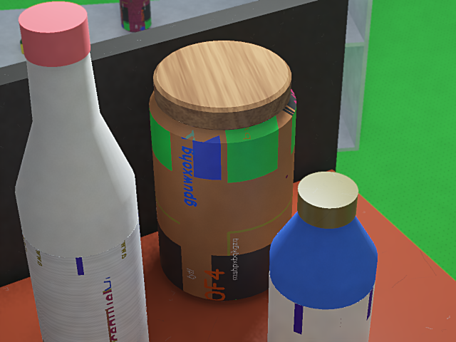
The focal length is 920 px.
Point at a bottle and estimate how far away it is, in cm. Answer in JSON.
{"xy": [322, 267], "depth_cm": 46.0}
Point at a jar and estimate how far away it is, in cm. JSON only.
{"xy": [221, 165], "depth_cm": 51.9}
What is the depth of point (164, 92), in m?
0.517
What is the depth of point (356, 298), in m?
0.471
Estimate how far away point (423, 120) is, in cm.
201.6
